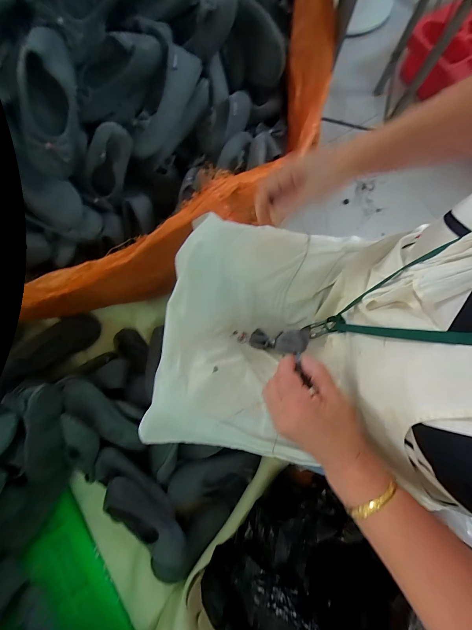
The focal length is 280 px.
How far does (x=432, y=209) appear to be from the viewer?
0.925 m

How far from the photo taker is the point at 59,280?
61.8cm

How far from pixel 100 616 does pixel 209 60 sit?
1361 mm

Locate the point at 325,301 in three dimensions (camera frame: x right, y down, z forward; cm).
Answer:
(14.0, -2.1, 43.9)

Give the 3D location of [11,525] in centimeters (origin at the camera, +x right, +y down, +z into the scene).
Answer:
(-54.2, 50.6, 67.5)

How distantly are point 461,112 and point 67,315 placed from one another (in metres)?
0.939

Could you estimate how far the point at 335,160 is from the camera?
13.58 inches

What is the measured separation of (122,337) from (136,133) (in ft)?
1.662

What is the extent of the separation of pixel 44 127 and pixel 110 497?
2.606ft

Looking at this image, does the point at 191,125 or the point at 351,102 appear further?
the point at 351,102

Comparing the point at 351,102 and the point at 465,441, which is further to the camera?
the point at 351,102

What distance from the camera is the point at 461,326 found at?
0.652 feet

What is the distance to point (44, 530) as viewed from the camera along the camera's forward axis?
725 millimetres

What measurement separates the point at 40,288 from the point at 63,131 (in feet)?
1.102

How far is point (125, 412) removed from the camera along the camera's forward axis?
0.683m

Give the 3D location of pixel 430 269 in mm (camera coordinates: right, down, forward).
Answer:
(149, -34, 214)

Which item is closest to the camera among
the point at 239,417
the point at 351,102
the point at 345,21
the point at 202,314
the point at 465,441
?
the point at 465,441

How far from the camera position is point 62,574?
28.24 inches

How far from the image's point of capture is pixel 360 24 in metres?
1.071

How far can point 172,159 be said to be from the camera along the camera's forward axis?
0.709m

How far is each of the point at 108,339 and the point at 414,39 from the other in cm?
145.9

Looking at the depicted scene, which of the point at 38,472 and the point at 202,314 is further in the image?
the point at 38,472

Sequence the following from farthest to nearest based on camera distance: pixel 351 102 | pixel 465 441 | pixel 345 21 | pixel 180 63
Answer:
pixel 351 102 > pixel 345 21 > pixel 180 63 > pixel 465 441
